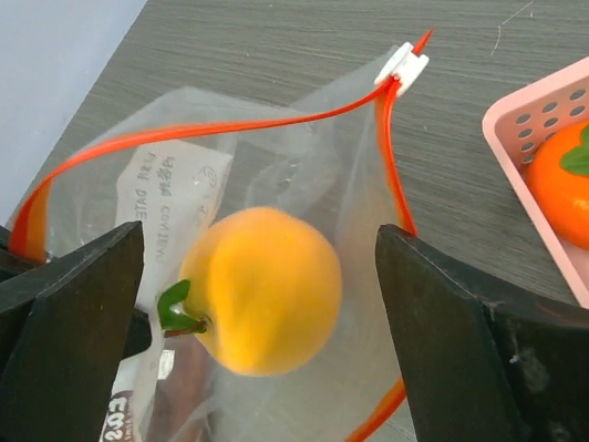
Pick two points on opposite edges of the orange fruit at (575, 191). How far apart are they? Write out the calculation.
Actual size ≈ 7.1 cm
Opposite edges: (575, 123), (575, 245)
Size in the image = 245 − 123 = 122 px
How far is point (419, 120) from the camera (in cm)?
36.3
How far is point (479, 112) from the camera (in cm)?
33.8
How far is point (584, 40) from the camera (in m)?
0.319
